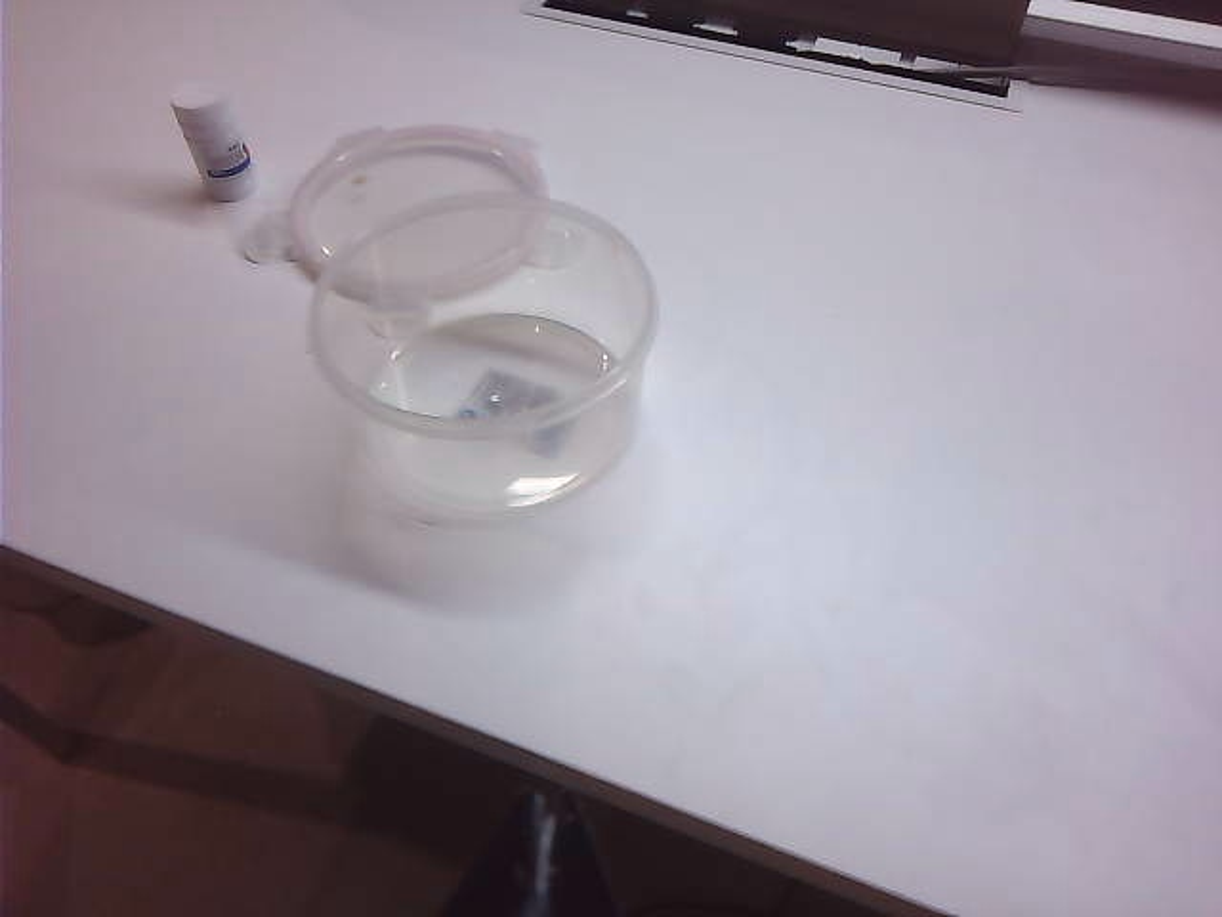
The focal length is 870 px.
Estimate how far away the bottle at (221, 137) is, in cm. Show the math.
Actual size ≈ 3.1 cm
Edge pixels: (191, 150), (239, 130)
Size in pixels = √((239 - 191)² + (150 - 130)²) = 52 px
Depth = focal length × actual size / size in pixels = 870 × 3.1 / 52 = 51.9 cm
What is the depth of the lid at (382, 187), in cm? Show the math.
Actual size ≈ 16.5 cm
Edge pixels: (289, 219), (522, 141)
Size in pixels = √((522 - 289)² + (219 - 141)²) = 246 px
Depth = focal length × actual size / size in pixels = 870 × 16.5 / 246 = 58.4 cm
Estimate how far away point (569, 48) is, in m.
0.678
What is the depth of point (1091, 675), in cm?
36.3
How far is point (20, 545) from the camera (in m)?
0.399
